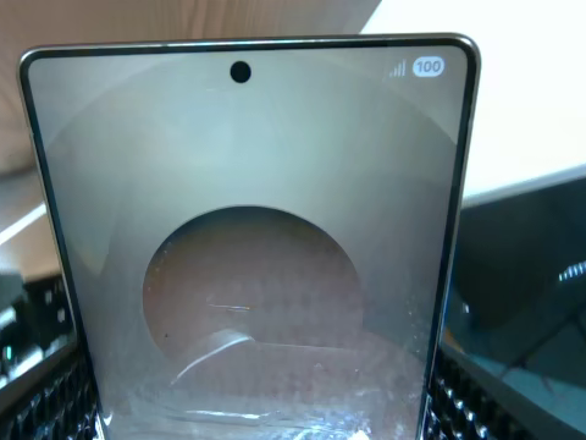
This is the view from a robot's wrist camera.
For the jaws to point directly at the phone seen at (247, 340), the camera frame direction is up.
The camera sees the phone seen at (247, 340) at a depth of eight centimetres.
